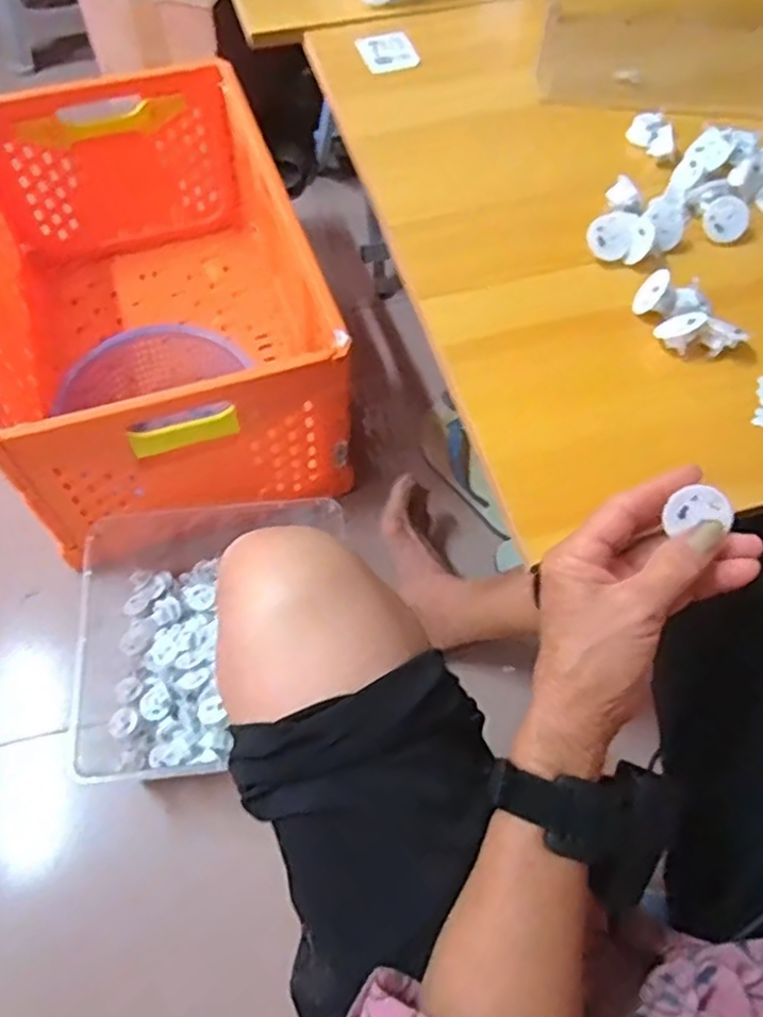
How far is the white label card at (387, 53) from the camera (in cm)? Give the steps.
Edges: (361, 58), (414, 47)
Real span ≈ 5.3 cm
Span in the image = sqrt((414 - 361)^2 + (58 - 47)^2) = 54 px
Focal length ≈ 710 px
Depth = focal length * real span / span in the image = 710 * 5.3 / 54 = 69.7 cm
